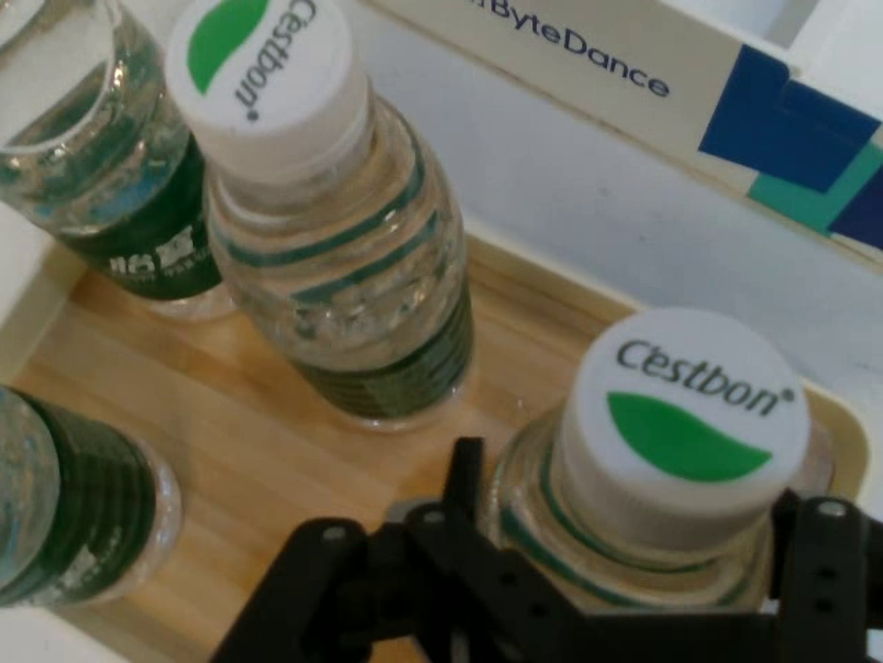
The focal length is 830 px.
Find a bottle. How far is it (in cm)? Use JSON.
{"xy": [335, 224], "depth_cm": 16.7}
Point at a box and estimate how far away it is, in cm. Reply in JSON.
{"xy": [759, 93], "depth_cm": 26.8}
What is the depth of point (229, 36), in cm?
14.0
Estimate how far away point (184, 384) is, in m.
0.321
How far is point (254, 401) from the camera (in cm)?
31.6
